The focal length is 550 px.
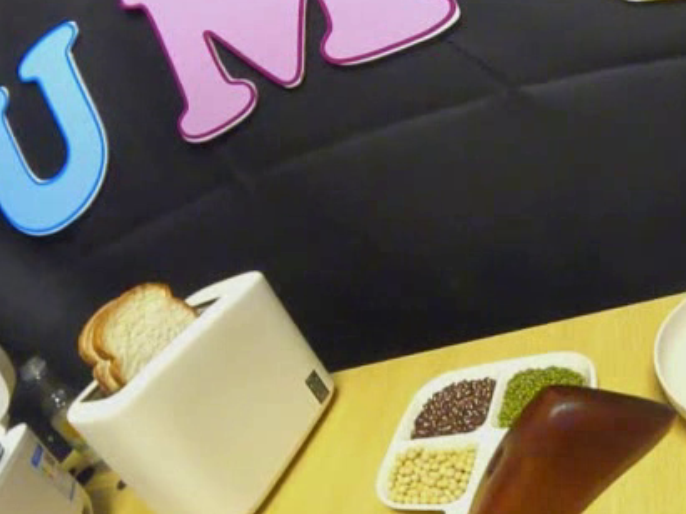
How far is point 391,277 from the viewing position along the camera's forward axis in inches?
24.11

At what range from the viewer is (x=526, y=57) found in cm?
47.4

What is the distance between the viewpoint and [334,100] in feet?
1.835

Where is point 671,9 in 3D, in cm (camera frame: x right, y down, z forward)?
(28.5, -29.5, 40.2)

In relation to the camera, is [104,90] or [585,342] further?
[104,90]

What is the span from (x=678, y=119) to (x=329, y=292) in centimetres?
44.5

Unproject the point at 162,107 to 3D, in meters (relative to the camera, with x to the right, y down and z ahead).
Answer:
(-0.238, -0.218, 0.634)

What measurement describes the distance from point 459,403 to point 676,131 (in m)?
0.367

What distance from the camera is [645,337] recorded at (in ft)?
1.122

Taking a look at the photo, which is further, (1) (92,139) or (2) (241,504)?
(1) (92,139)

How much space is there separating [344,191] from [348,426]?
28.7cm

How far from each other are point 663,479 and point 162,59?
2.285 feet

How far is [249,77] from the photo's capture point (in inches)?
22.96

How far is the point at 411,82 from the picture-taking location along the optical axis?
0.523m

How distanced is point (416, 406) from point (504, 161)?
0.291 meters

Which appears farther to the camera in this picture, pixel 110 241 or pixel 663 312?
pixel 110 241

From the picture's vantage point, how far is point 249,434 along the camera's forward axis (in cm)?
41.3

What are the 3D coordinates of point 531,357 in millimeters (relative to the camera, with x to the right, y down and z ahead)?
(141, 85, 378)

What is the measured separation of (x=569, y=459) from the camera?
83 mm

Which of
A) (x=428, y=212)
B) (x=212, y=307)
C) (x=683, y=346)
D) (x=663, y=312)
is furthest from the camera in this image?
(x=428, y=212)

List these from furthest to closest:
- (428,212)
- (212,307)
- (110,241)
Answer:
(110,241) → (428,212) → (212,307)

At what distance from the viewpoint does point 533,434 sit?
8.7 cm

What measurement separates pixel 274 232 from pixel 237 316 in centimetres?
21.3
